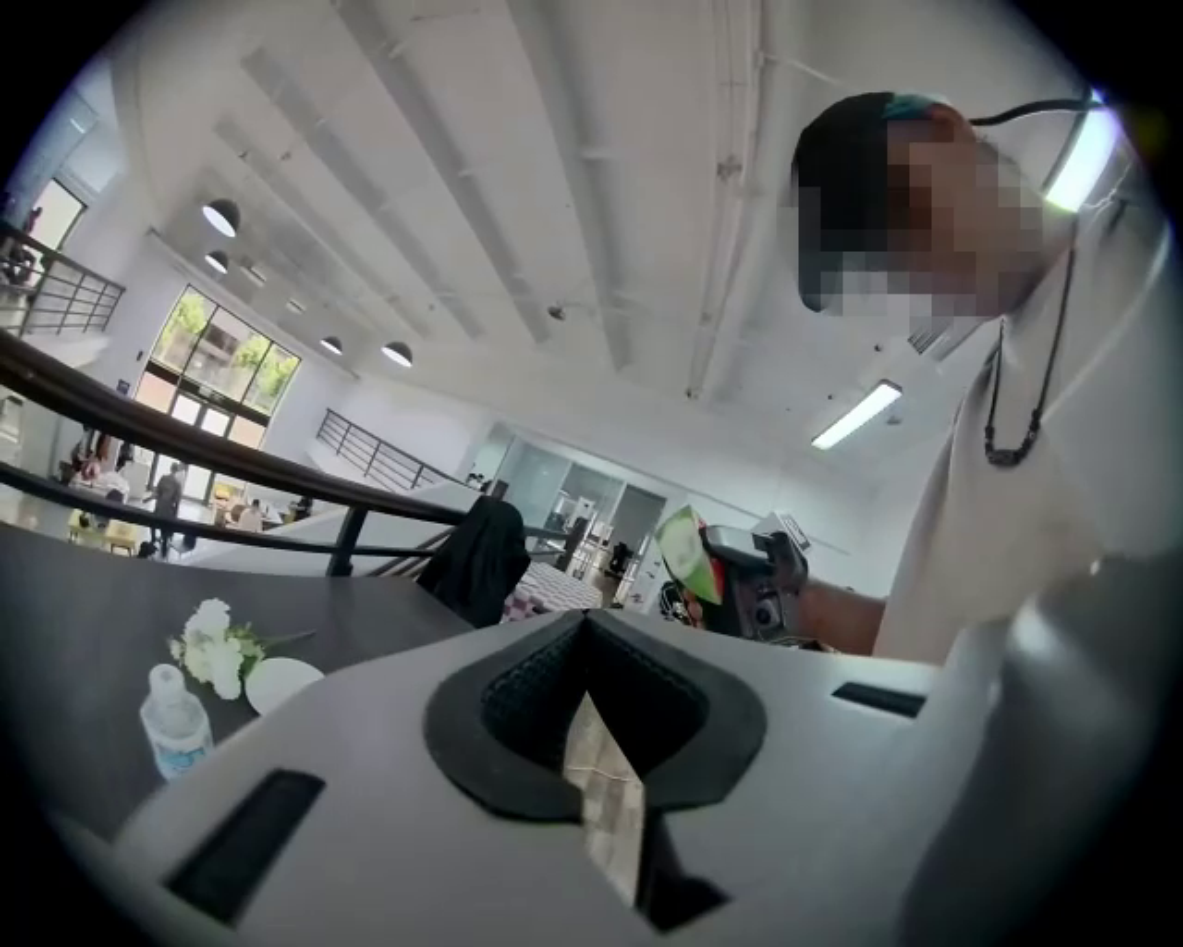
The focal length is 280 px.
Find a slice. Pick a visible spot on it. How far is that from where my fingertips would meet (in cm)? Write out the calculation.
Where the fingertips would meet: pixel (606, 600), depth: about 11.0 cm
Slice: pixel (681, 552), depth: about 23.9 cm
Forward = object depth - fingertip depth = 23.9 - 11.0 = 12.9 cm
Right of the fingertips: about 7.6 cm
Down from the fingertips: about 1.9 cm
Straight-line distance = sqrt(forward^2 + right^2 + down^2) = sqrt(12.9^2 + 7.6^2 + 1.9^2) = 15.1 cm
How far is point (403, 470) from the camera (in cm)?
425.7
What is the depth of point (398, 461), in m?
4.245
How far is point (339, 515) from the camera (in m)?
1.807
